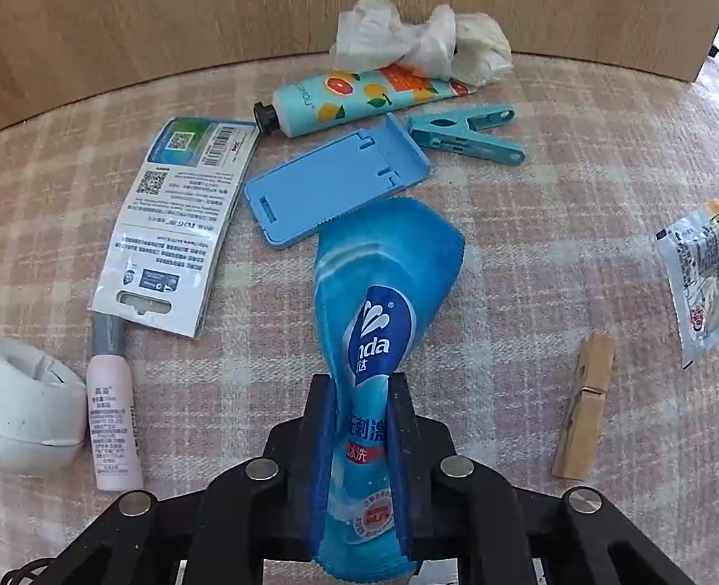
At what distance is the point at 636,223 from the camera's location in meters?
0.18

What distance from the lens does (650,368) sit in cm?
15.7

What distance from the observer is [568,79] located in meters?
0.21

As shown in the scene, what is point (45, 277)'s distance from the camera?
192mm

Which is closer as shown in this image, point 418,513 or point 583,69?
point 418,513

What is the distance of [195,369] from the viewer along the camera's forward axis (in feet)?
0.56

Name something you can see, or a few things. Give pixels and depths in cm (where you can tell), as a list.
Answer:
- blue Vinda wet-wipe pack [380,292]
- pink plaid cloth [537,223]: 18.0 cm

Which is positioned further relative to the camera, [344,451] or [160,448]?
[160,448]

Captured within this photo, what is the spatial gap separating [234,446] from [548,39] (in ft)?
0.95

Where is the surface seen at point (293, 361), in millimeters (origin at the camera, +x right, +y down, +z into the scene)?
(-27, 28, 170)

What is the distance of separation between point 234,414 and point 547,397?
12.9 cm

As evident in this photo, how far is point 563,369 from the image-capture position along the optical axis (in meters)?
0.16

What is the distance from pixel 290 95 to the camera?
0.629ft

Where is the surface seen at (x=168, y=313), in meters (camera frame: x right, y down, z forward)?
(-0.085, 0.010, 0.174)

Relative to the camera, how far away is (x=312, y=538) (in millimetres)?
66

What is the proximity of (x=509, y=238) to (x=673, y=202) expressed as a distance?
0.11m

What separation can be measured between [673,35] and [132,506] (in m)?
0.36

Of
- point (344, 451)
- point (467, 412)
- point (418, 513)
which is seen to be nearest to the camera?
point (418, 513)
